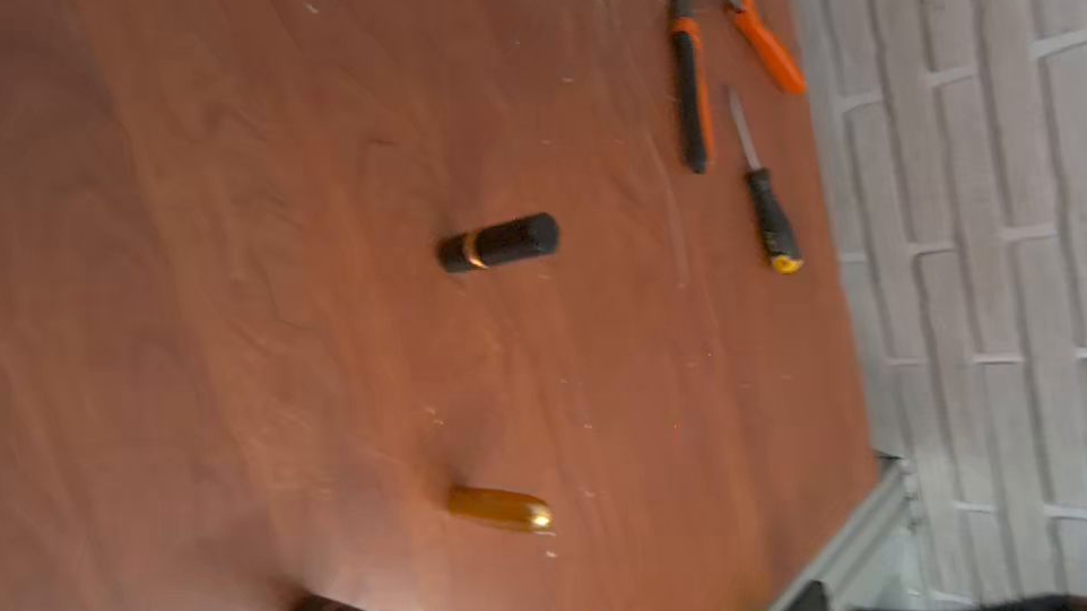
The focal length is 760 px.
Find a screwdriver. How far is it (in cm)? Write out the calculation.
Location: (781, 246)
Opposite edges: (728, 87), (789, 272)
Apparent span = sqrt((789 - 728)^2 + (272 - 87)^2) = 195 px
Actual span ≈ 15.9 cm
Distance from the camera = focal length * actual span / apparent span = 760 * 15.9 / 195 = 62.0 cm
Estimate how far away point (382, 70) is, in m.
0.41
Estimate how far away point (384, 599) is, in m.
0.39
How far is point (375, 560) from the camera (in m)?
0.39
